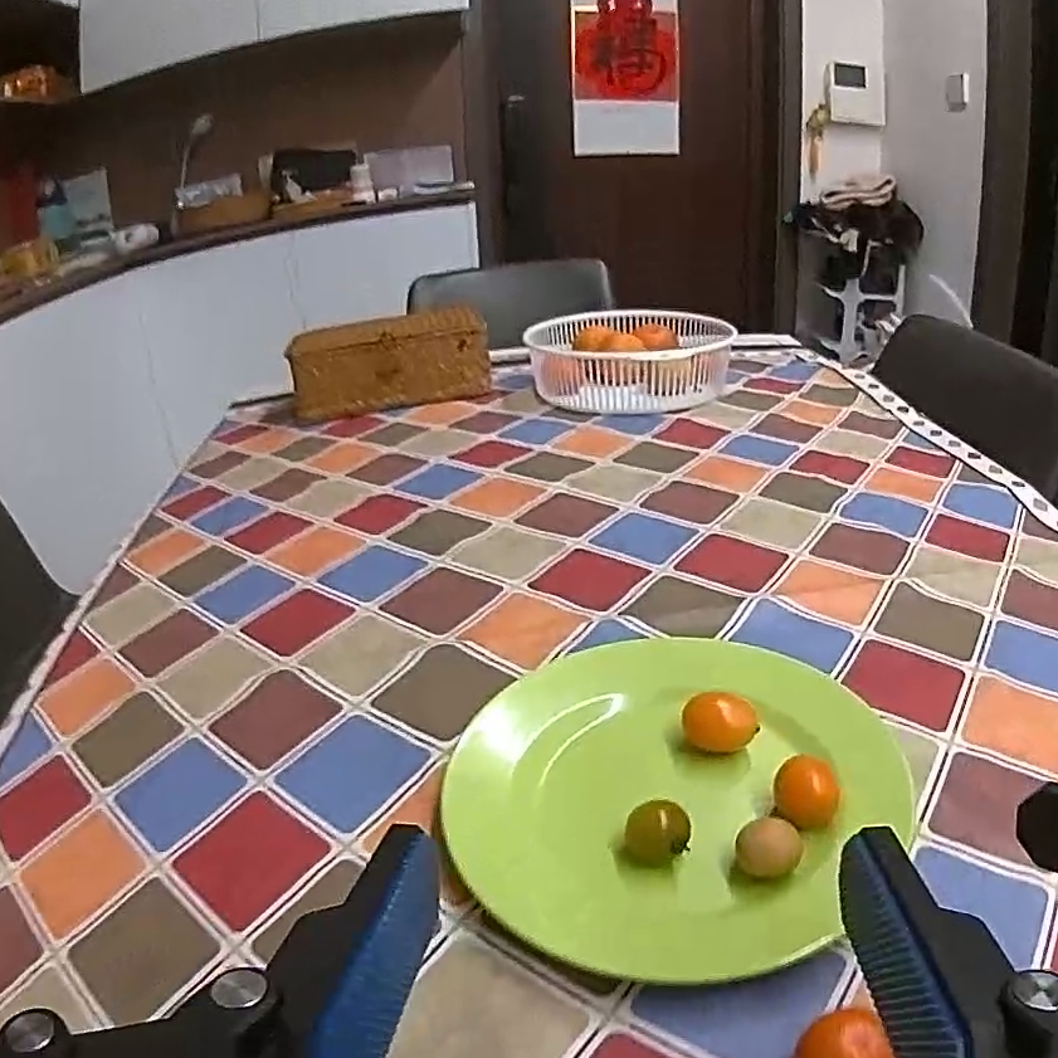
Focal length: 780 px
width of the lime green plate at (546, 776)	21.5 centimeters
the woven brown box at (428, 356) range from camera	88.3 centimeters
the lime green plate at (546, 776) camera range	37.5 centimeters
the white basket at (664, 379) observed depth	85.5 centimeters
